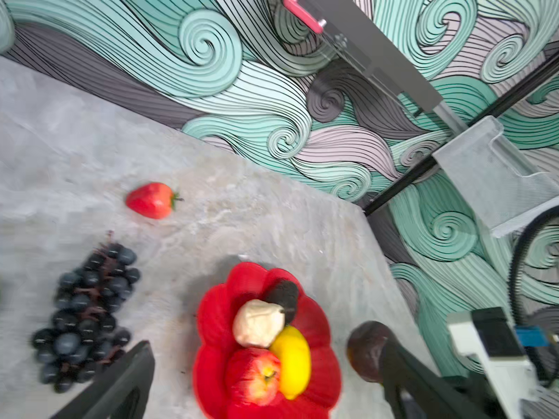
To make the dark fruit at 44,336's bounding box enclose the small yellow fruit at 288,346 as well, do you extend it on the left or right side? Right.
To drag a cursor across this photo from the dark fruit at 44,336 to the small yellow fruit at 288,346, which way would you move the mouse, right or left? Right.
If a ripple spread out evenly in all directions from the camera, which object would it pass second, the dark fruit at 44,336 or the small yellow fruit at 288,346? The small yellow fruit.
